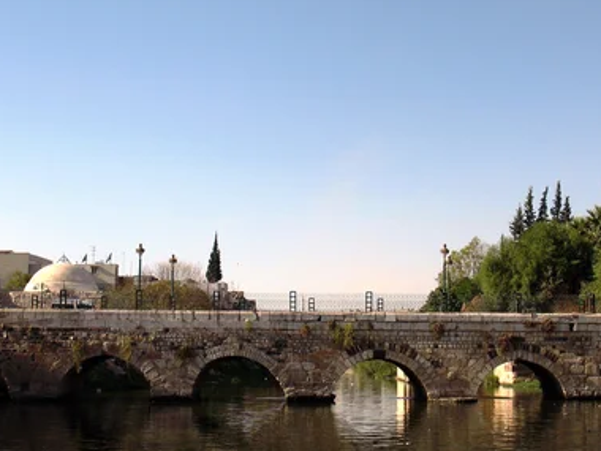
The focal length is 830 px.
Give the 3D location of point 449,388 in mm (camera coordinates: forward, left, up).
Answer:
(32161, -5851, -6380)

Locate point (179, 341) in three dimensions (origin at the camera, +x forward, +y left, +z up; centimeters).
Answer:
(3213, 465, -445)

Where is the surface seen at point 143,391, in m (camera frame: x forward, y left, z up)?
(43.66, 8.23, -8.71)

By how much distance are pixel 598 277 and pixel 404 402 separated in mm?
20548

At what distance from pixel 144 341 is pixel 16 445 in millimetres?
11600

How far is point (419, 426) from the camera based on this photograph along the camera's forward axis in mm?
24654

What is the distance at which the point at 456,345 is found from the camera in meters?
32.1

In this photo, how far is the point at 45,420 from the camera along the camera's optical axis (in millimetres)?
26903

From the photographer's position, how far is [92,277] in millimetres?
58067

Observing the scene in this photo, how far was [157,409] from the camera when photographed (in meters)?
31.0

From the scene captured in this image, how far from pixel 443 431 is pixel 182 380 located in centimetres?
1240

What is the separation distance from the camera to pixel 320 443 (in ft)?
68.5

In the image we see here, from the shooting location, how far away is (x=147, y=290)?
5621cm

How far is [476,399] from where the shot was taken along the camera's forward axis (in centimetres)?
3365

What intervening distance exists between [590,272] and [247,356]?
111ft

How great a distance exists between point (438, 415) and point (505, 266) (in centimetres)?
3289

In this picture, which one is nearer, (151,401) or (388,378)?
(151,401)

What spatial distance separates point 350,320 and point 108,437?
12083 mm

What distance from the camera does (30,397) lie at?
32542 millimetres

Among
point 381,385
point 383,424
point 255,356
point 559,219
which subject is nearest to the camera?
point 383,424

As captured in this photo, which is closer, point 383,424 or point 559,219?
point 383,424

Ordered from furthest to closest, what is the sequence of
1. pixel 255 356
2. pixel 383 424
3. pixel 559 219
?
pixel 559 219, pixel 255 356, pixel 383 424

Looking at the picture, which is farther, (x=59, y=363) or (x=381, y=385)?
(x=381, y=385)
